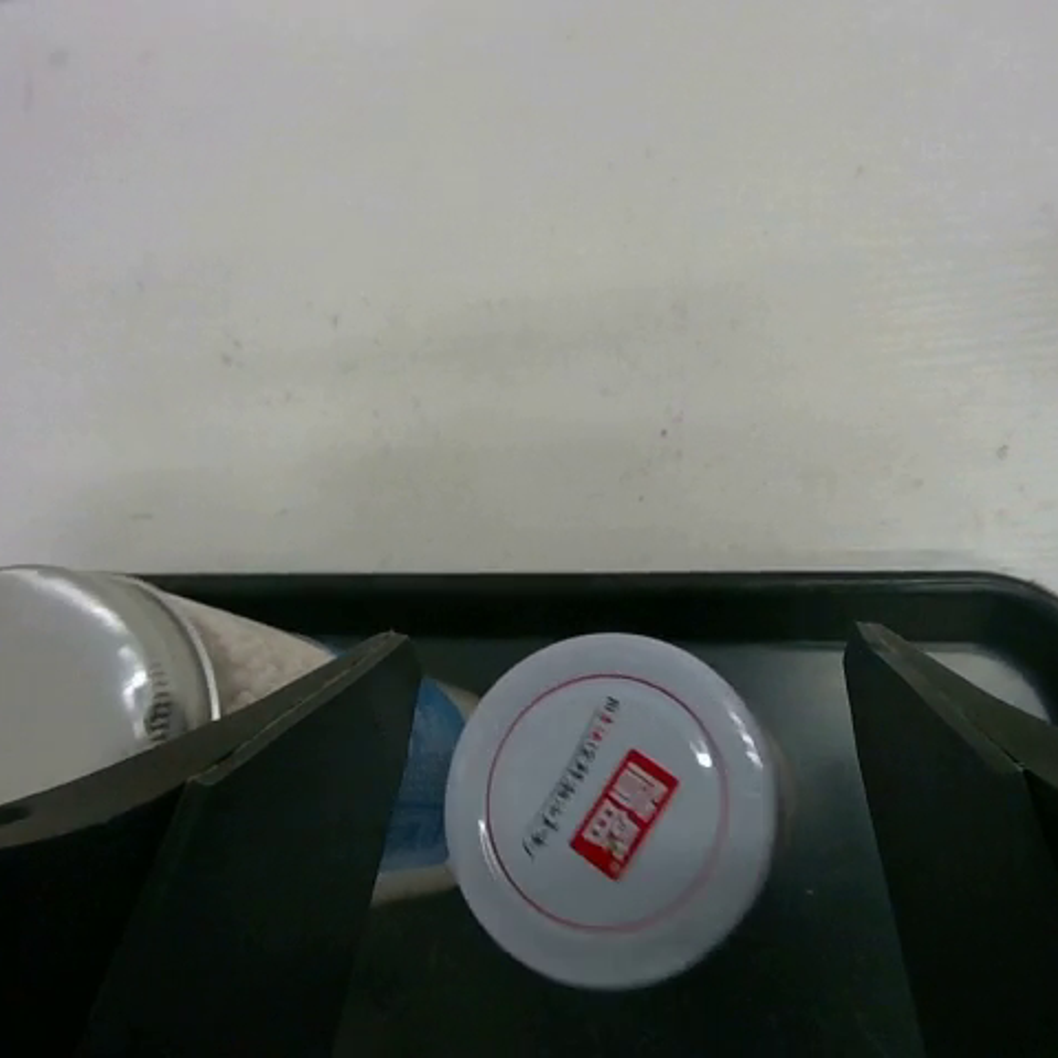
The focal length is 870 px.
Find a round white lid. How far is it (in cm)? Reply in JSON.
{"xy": [613, 787], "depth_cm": 15.4}
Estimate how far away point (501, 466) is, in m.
0.28
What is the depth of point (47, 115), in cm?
37.8
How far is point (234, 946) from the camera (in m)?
0.09
